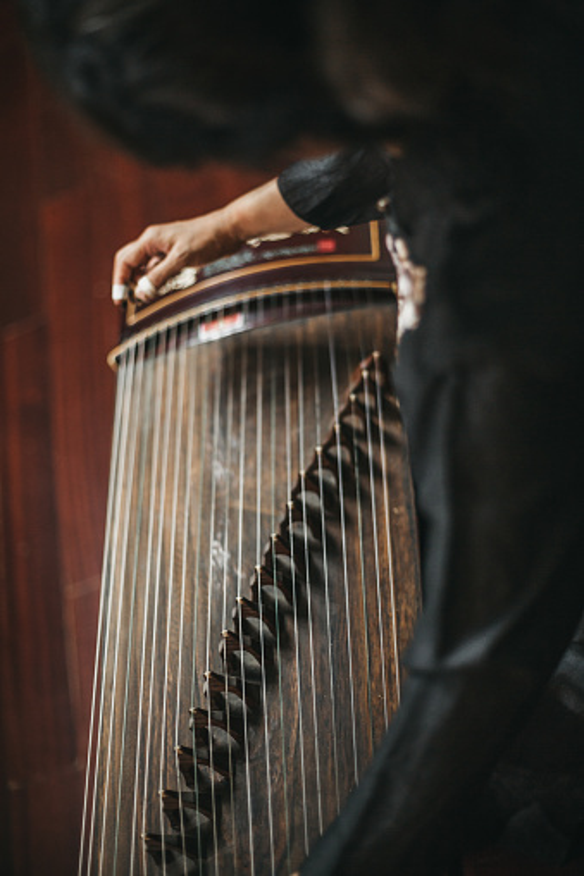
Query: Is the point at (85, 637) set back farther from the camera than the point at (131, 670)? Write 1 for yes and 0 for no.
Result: 1
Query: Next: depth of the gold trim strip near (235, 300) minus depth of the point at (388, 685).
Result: Something like 0.25 meters.
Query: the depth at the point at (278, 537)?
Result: Close to 1.24 meters.
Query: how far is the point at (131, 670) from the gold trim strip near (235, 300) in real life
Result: Approximately 0.41 meters.
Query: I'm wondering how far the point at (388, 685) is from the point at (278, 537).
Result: approx 0.18 meters
